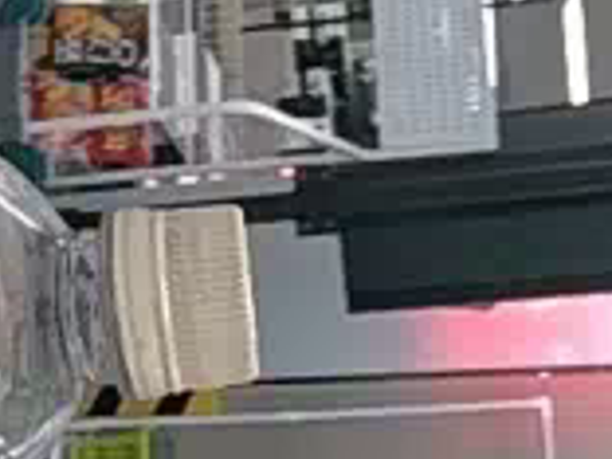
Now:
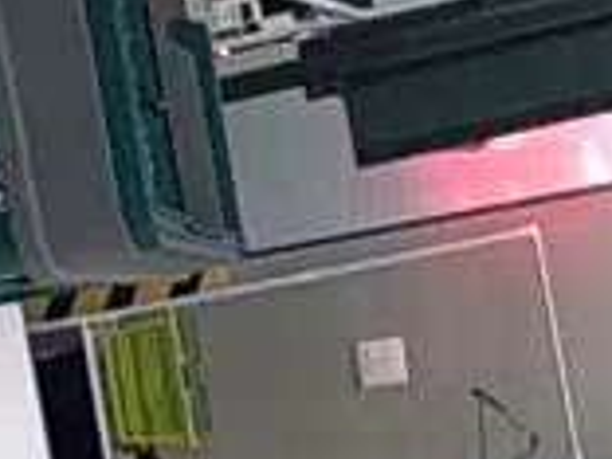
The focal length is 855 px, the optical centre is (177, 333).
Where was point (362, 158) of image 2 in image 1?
[356, 303]
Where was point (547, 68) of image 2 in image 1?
[559, 237]
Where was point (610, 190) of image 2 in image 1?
out of view
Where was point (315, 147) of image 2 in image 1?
[327, 281]
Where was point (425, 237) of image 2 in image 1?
[430, 392]
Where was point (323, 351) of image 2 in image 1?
out of view
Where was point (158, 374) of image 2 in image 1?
out of view
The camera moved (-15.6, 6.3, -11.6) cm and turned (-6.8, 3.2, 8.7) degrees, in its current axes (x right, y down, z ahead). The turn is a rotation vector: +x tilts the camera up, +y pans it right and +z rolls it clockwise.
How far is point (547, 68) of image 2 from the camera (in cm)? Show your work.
Same point in image 1: (559, 237)
Lens distortion: small
Without the rotation = (559, 237) rotated by (6.8, -3.2, -8.7) degrees = (485, 82)
Shift in x = 485 - 547 = -62 px
Pixels from centre = 485 - 177 = 308 px
Depth = (focal length * move right - pixels from centre * move ahead) / shift = (855 * (-15.6) - 308 * (-11.6)) / (-62) = (-13338 - (-3572.8)) / (-62) = -9765.2 / (-62) = 157.5 cm
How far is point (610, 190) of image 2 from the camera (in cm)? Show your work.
Same point in image 1: out of view, so can't triangulate
Depth by eye ~ 223.2 cm
